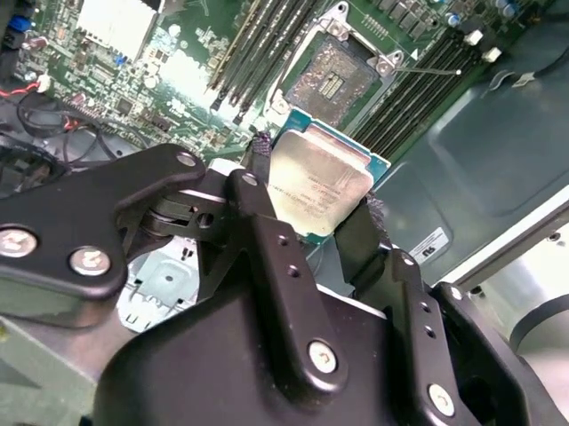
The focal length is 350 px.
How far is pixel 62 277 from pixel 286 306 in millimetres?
39

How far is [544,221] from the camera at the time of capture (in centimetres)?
17.0

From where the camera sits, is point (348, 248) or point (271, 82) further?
point (271, 82)

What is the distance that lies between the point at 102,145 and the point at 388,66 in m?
0.251

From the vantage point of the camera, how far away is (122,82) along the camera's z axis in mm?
286

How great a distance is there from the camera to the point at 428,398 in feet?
0.215

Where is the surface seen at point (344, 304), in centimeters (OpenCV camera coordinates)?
(1.6, 2.4, 8.9)

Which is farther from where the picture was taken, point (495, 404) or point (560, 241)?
point (560, 241)

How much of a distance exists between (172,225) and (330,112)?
22.1cm

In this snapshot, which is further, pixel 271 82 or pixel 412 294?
pixel 271 82

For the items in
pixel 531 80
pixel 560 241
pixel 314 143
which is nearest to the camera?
pixel 314 143

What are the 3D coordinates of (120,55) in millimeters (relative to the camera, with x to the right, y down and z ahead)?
(-126, -121, 271)

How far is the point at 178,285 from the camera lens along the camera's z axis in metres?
0.299

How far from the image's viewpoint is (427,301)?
0.317 ft

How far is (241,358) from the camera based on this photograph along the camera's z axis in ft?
0.204

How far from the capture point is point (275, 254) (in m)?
0.080

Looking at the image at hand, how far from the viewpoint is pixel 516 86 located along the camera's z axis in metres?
0.241

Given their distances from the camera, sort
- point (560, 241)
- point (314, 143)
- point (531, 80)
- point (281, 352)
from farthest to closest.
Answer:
point (560, 241)
point (531, 80)
point (314, 143)
point (281, 352)

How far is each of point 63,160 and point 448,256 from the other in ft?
1.043

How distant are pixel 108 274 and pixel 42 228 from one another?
15 mm

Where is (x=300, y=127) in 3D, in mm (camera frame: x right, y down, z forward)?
(7, -32, 137)

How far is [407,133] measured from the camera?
300 mm

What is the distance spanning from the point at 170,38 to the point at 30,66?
0.389ft
